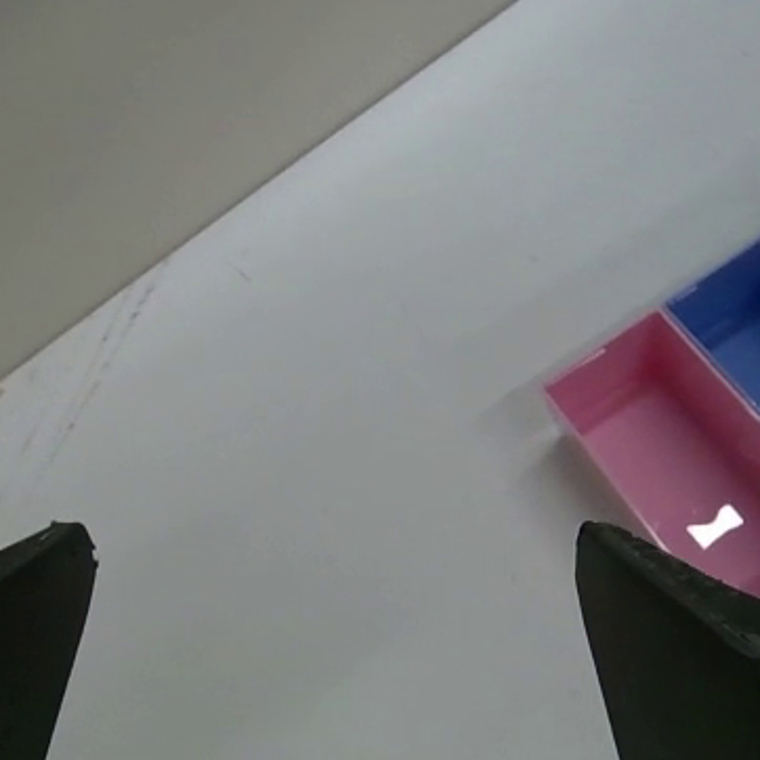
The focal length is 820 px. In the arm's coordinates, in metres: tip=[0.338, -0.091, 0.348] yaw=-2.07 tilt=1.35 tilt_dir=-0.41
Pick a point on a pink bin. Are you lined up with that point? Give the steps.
Pink bin: at (700, 471)
Going straight down, the gripper lands at: (580, 732)
Error right in the picture ~ 0.082 m
Error up in the picture ~ 0.132 m
Picture right, in the arm's axes = (cos(yaw), sin(yaw)) = (cos(-2.07), sin(-2.07)) = (-0.479, -0.878)
Picture up, in the arm's axes = (-sin(yaw), cos(yaw)) = (0.878, -0.479)
Move = error right * picture right + error up * picture up = 0.082 * (-0.479, -0.878) + 0.132 * (0.878, -0.479) = (0.077, -0.135) m
New position = tip + move = (0.338, -0.091) + (0.077, -0.135) = (0.415, -0.226) m
Distance to move = sqrt(0.077**2 + (-0.135)**2) = 0.155 m
Lined up (within 0.02 m)? 0.155 >= 0.02, so no
